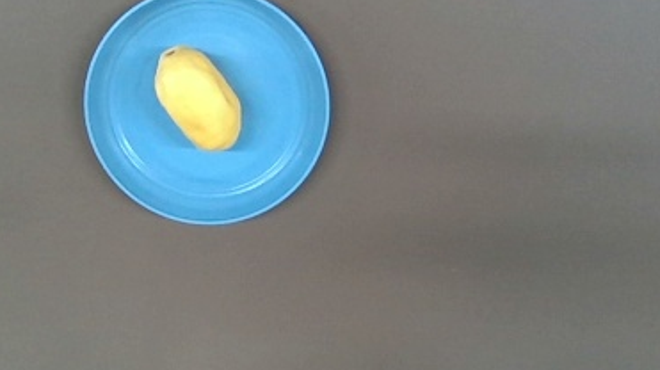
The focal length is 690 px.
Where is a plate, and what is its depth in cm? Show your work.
Location: (264, 56)
Edges: (84, 104), (330, 104)
Span in the image = 330 − 84 = 246 px
Physical span ≈ 20.0 cm
Distance from the camera = focal length × physical span ÷ span in the image = 690 × 20.0 ÷ 246 = 56.1 cm
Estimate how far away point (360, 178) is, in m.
0.587
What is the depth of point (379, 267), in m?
0.605
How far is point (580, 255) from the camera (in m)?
0.599
